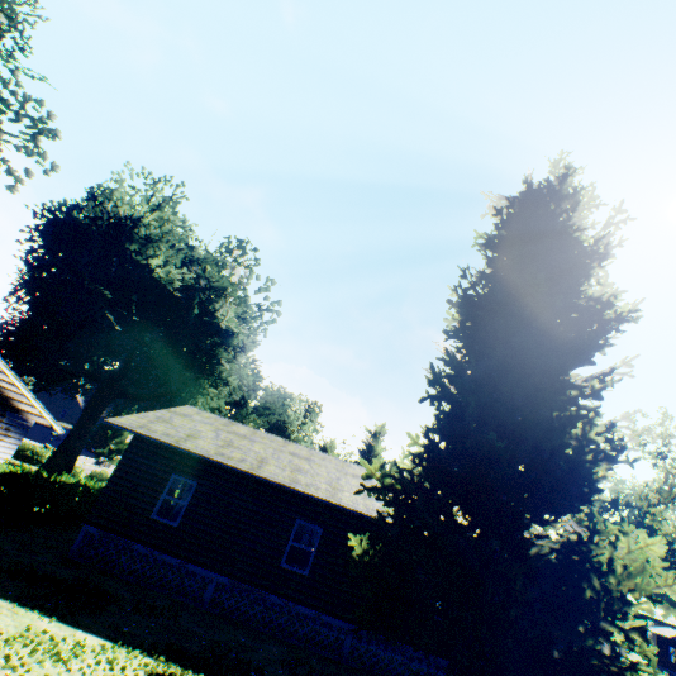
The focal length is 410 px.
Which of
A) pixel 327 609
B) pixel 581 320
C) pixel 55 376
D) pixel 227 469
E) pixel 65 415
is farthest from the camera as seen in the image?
pixel 65 415

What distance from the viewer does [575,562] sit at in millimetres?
9165

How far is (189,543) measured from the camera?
14892 millimetres

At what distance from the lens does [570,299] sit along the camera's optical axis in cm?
1389

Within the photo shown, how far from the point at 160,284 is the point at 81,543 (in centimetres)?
2051

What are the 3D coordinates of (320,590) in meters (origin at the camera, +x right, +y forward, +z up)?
(-0.55, 14.37, -8.82)

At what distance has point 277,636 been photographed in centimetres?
1389

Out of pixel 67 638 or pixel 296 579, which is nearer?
pixel 67 638

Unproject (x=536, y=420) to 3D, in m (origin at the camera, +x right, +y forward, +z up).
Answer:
(5.25, 10.42, -2.18)

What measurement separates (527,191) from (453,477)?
11.3m

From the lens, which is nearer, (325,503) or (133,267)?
(325,503)

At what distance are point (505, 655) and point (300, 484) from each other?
7893mm

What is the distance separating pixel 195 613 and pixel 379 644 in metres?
6.19

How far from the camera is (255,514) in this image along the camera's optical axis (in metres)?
15.3

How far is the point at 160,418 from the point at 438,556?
509 inches

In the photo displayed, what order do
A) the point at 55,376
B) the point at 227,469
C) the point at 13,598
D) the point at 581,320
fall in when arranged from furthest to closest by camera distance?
the point at 55,376 → the point at 227,469 → the point at 581,320 → the point at 13,598

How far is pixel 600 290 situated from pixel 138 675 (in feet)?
50.5

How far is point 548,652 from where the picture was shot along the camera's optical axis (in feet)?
31.3

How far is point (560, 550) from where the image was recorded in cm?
1183

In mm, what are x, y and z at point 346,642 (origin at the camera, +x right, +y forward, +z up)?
(325, 13786, -10215)

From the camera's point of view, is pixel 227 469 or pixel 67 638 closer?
pixel 67 638

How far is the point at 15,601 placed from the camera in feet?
33.3

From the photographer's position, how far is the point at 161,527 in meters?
15.1
